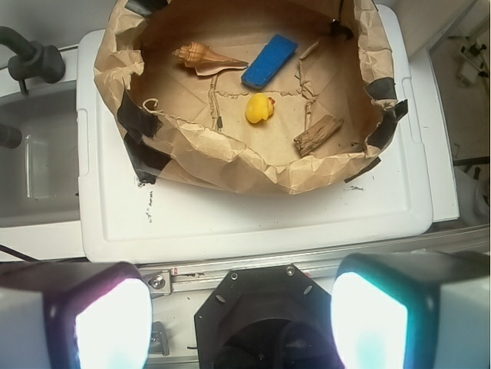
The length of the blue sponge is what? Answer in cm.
7.0 cm
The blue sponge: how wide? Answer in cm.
2.8 cm
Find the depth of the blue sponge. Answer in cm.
27.9 cm
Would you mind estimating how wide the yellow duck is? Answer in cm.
2.8 cm
